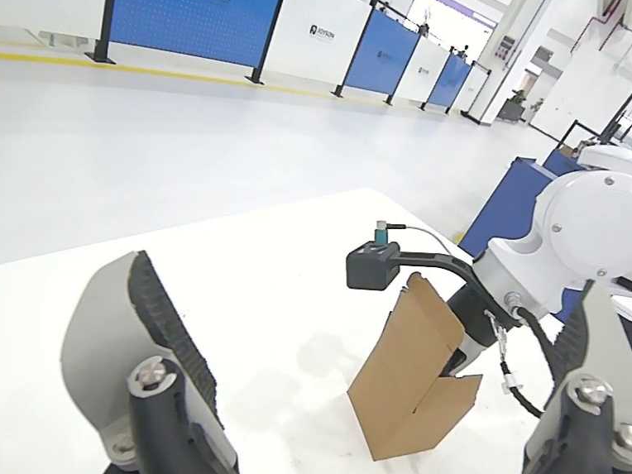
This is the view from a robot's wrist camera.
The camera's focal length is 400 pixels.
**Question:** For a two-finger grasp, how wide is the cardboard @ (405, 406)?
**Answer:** About 106 mm.

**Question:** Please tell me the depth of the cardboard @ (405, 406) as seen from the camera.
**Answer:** It's roughly 344 mm from the lens.

